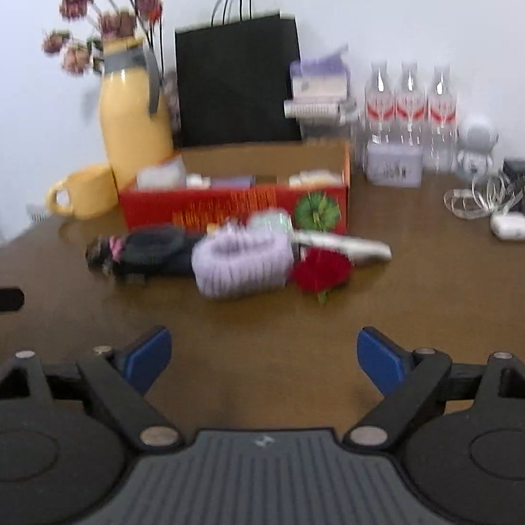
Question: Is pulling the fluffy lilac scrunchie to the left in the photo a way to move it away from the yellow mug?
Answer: no

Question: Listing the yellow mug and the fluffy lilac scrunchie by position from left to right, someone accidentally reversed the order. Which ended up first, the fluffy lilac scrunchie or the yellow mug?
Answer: the fluffy lilac scrunchie

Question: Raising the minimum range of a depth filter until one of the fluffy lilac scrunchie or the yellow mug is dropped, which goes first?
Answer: the fluffy lilac scrunchie

